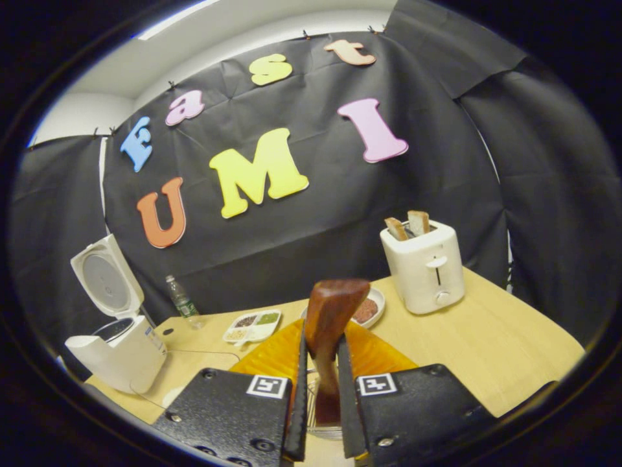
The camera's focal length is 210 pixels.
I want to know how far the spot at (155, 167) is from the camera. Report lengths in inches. around 30 in
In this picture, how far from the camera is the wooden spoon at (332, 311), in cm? around 9 cm
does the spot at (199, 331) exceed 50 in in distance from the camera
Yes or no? no
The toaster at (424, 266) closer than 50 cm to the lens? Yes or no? yes
